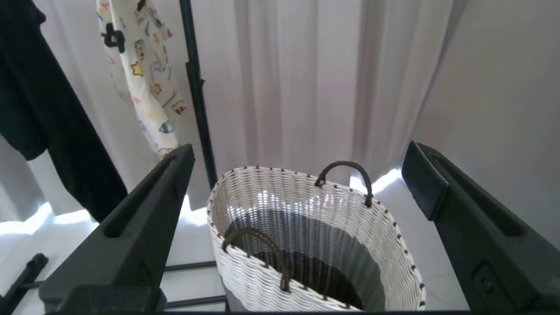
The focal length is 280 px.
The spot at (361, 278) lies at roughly 0.695 m from the camera.
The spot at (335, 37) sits 1.050 m from the camera.
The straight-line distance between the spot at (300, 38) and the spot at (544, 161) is 0.861 m.
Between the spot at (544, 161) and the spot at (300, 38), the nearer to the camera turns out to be the spot at (544, 161).
